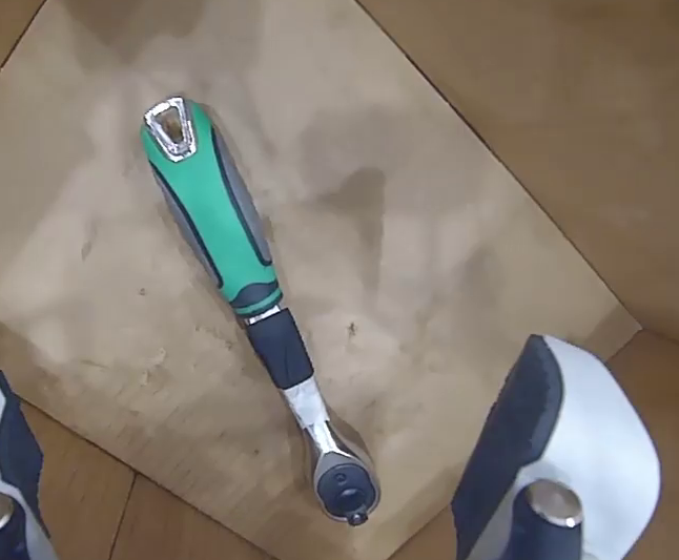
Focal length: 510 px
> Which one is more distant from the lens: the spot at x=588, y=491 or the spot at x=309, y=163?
The spot at x=309, y=163
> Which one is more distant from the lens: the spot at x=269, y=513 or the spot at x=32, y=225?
The spot at x=269, y=513
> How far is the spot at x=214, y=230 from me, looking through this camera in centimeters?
Approx. 19.2 centimetres
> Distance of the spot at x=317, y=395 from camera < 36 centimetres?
Yes
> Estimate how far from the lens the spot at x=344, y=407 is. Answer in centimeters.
Approx. 25.3 centimetres
